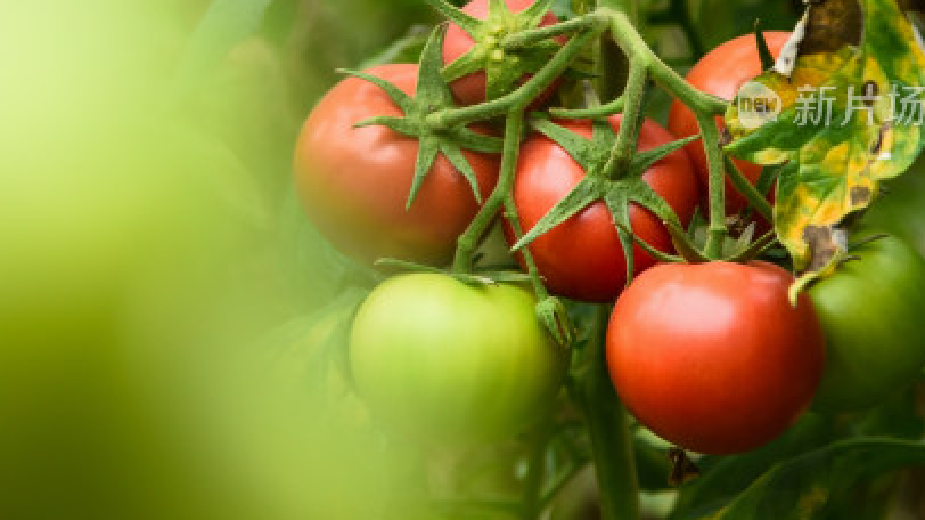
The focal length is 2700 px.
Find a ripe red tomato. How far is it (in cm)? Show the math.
Pixel: (714, 354)
Edge pixels: (609, 336), (821, 370)
Size in the image = sqrt((821 - 609)**2 + (370 - 336)**2) = 215 px
Actual size ~ 6.7 cm
Distance from the camera = focal length * actual size / size in the image = 2700 * 6.7 / 215 = 84.1 cm
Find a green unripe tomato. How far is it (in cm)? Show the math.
Pixel: (452, 356)
Edge pixels: (352, 343), (561, 372)
Size in the image = sqrt((561 - 352)**2 + (372 - 343)**2) = 211 px
Actual size ~ 6.8 cm
Distance from the camera = focal length * actual size / size in the image = 2700 * 6.8 / 211 = 87.0 cm
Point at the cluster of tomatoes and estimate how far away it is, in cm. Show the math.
Pixel: (582, 252)
Edge pixels: (299, 137), (910, 379)
Size in the image = sqrt((910 - 299)**2 + (379 - 137)**2) = 657 px
Actual size ~ 21.4 cm
Distance from the camera = focal length * actual size / size in the image = 2700 * 21.4 / 657 = 87.9 cm
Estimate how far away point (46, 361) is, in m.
0.706
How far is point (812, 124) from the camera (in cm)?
83.8
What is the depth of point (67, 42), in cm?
70.6
